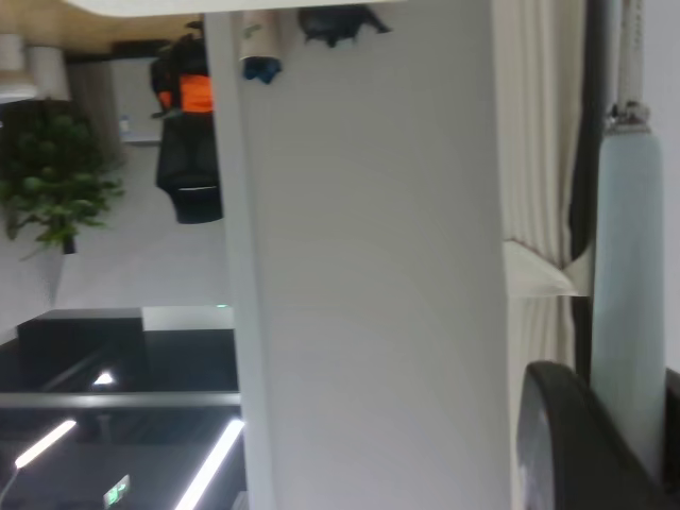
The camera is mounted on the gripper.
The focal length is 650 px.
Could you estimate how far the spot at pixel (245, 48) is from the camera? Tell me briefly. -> About 1.44 metres from the camera.
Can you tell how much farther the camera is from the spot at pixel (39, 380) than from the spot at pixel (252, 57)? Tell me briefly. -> Something like 3.79 metres.
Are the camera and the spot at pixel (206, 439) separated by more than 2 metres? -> Yep.
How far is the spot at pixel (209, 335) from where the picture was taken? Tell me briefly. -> About 4.85 metres.
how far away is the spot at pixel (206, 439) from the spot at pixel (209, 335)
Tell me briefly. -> Roughly 0.75 metres.
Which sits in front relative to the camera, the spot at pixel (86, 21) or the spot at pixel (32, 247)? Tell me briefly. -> The spot at pixel (86, 21), by the look of it.
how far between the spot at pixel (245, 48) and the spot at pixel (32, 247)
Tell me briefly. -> roughly 4.27 metres
